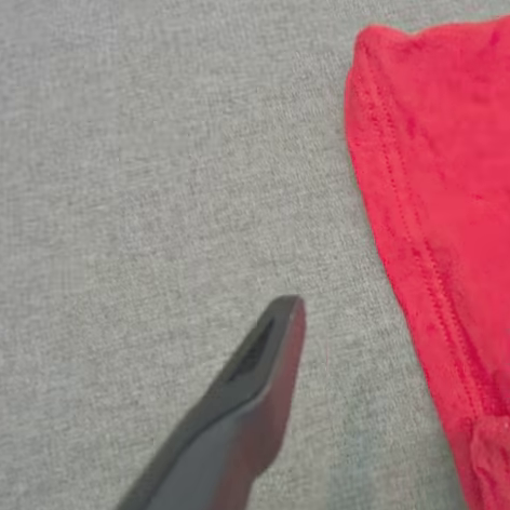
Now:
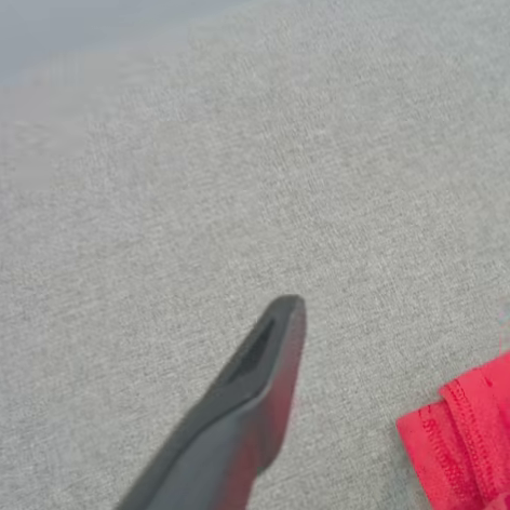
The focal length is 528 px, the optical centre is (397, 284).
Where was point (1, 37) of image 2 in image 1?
out of view
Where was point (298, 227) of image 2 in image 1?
[290, 49]
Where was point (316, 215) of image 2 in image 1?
[314, 37]
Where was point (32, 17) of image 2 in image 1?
out of view
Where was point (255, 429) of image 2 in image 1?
on the gripper
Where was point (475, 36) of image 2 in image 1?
out of view
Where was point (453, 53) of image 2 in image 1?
out of view
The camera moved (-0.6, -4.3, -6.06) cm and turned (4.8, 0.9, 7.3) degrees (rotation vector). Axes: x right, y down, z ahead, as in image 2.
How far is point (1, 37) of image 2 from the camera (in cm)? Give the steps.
Match in image 1: out of view, so can't triangulate
Estimated depth ≈ 58.6 cm
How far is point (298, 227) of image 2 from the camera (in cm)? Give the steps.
Match in image 1: (290, 49)
Lens distortion: small
With the camera's turn undone = (290, 49) rotated by (-4.8, -0.9, -7.3) degrees = (259, 115)
Parallax in y = 115 − 227 = -112 px
Pixels from centre = 115 − 284 = -169 px
Depth = (focal length × move down − pixels from centre × move ahead) ÷ parallax = (528 × (-4.3) − (-169) × (-6.06)) ÷ (-112) = (-2270.4 − 1024.14) ÷ (-112) = -3294.54 ÷ (-112) = 29.4 cm
